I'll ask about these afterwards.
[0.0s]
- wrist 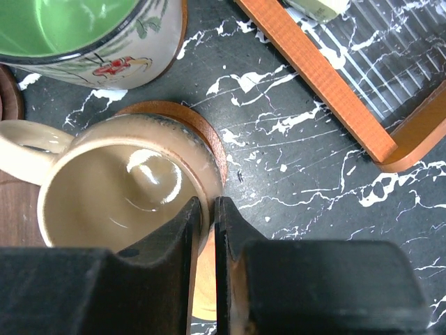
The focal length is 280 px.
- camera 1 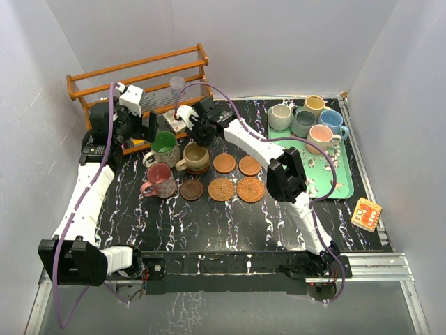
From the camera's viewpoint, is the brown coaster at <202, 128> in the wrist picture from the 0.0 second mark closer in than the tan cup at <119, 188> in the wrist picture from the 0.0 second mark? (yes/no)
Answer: no
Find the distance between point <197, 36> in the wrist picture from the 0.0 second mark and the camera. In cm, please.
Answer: 21.4 cm
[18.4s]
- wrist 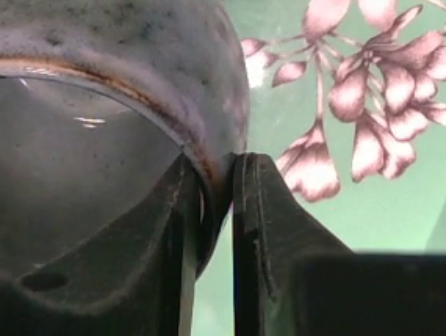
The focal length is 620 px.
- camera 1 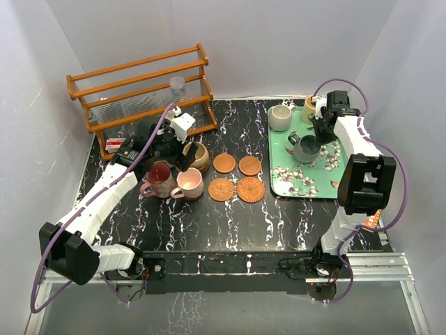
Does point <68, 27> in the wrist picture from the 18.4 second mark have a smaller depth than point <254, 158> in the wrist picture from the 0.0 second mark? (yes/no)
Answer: yes
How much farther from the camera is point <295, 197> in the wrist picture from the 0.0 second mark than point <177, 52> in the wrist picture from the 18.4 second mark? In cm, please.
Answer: 11.9 cm
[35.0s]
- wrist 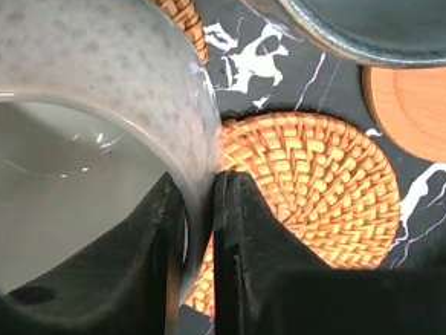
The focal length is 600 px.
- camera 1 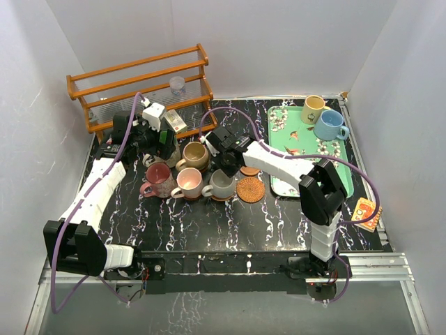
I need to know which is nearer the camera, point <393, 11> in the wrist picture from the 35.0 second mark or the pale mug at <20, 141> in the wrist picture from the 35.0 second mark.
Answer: point <393, 11> in the wrist picture from the 35.0 second mark
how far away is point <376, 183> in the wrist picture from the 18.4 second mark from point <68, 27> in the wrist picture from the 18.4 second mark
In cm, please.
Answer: 18.2 cm
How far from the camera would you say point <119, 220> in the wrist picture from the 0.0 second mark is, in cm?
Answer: 18.1 cm
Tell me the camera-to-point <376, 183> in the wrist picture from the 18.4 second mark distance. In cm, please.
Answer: 26.9 cm
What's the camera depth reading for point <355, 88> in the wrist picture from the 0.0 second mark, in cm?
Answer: 23.5 cm
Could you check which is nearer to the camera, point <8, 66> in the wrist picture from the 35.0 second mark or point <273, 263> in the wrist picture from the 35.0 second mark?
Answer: point <273, 263> in the wrist picture from the 35.0 second mark
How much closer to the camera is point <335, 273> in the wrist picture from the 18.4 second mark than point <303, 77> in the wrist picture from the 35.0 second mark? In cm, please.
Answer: 19.1 cm
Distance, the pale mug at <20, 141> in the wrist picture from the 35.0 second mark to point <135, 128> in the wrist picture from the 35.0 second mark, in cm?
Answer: 9.0 cm
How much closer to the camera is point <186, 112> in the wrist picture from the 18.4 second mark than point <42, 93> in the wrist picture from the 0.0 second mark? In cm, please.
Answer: 8.6 cm
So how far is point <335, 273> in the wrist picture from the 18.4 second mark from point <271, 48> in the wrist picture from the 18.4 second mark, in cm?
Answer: 20.8 cm
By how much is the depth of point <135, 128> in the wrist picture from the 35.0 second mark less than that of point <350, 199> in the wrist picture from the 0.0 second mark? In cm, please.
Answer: 13.8 cm
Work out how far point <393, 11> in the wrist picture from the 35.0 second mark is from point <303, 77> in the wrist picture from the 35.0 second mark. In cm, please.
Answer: 8.2 cm
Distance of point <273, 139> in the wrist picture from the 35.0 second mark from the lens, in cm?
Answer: 23.1 cm
